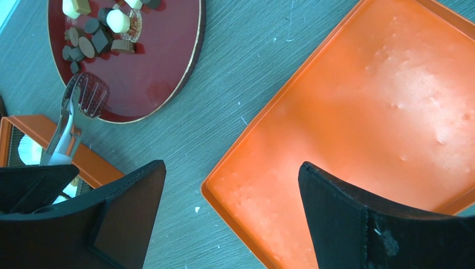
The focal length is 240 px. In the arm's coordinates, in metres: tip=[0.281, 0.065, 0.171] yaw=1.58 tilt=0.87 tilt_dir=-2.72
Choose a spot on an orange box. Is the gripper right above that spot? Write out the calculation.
Orange box: at (368, 115)
Where the gripper would land: (287, 140)
Offset right in the image ≈ 0.086 m
Offset up in the image ≈ 0.031 m
Image right, in the arm's axes = (cos(yaw), sin(yaw)) = (cos(1.58), sin(1.58)) = (-0.009, 1.000)
Image up, in the arm's axes = (-sin(yaw), cos(yaw)) = (-1.000, -0.009)
Move = offset right × image right + offset up × image up = 0.086 × (-0.009, 1.000) + 0.031 × (-1.000, -0.009) = (-0.032, 0.086) m
Goal = tip + move = (0.281, 0.065) + (-0.032, 0.086) = (0.249, 0.151) m
Length of the move = √((-0.032)² + 0.086²) = 0.092 m
Lined up (within 0.02 m)? 0.092 ≥ 0.02, so no
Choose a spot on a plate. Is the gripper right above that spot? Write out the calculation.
Plate: at (145, 75)
Where the gripper would land: (287, 140)
Offset right in the image ≈ -0.213 m
Offset up in the image ≈ 0.089 m
Image right, in the arm's axes = (cos(yaw), sin(yaw)) = (cos(1.58), sin(1.58)) = (-0.009, 1.000)
Image up, in the arm's axes = (-sin(yaw), cos(yaw)) = (-1.000, -0.009)
Move = offset right × image right + offset up × image up = -0.213 × (-0.009, 1.000) + 0.089 × (-1.000, -0.009) = (-0.087, -0.214) m
Goal = tip + move = (0.281, 0.065) + (-0.087, -0.214) = (0.194, -0.149) m
Length of the move = √((-0.087)² + (-0.214)²) = 0.231 m
Lined up (within 0.02 m)? 0.231 ≥ 0.02, so no
